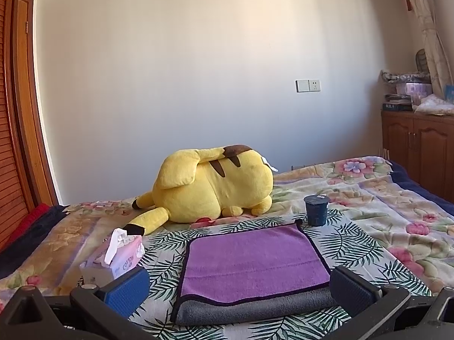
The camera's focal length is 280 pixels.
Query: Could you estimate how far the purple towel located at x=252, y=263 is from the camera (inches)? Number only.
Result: 21.7
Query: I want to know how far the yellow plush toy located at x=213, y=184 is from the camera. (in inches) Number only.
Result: 33.1
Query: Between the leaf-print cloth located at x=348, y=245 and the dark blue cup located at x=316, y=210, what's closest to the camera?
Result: leaf-print cloth
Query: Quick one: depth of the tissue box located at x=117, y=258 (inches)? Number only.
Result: 20.5
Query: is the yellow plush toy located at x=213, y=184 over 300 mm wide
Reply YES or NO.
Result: NO
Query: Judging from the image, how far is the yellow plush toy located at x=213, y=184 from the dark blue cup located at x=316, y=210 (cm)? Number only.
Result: 32.6
